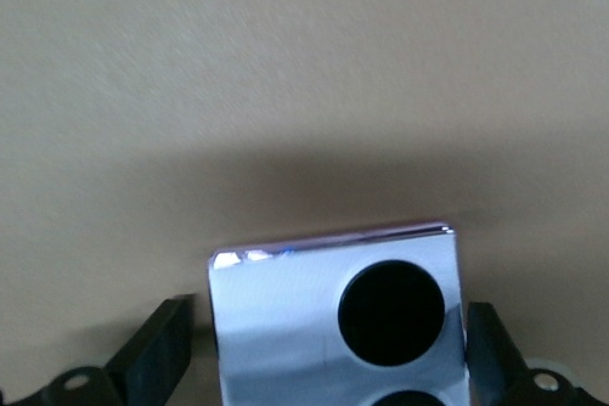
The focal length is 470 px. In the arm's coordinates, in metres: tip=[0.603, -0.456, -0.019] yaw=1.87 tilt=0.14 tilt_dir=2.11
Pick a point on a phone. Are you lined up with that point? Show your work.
Phone: at (339, 328)
Where the gripper would land: (329, 312)
Offset right in the image ≈ 0.002 m
Offset up in the image ≈ 0.004 m
Image right, in the arm's axes = (cos(yaw), sin(yaw)) = (cos(1.87), sin(1.87)) = (-0.295, 0.956)
Image up, in the arm's axes = (-sin(yaw), cos(yaw)) = (-0.956, -0.295)
Move = offset right × image right + offset up × image up = 0.002 × (-0.295, 0.956) + 0.004 × (-0.956, -0.295) = (-0.004, 0.001) m
Goal = tip + move = (0.603, -0.456) + (-0.004, 0.001) = (0.599, -0.455) m
Distance to move = √((-0.004)² + 0.001²) = 0.004 m
Lined up (within 0.02 m)? 0.004 < 0.02, so yes
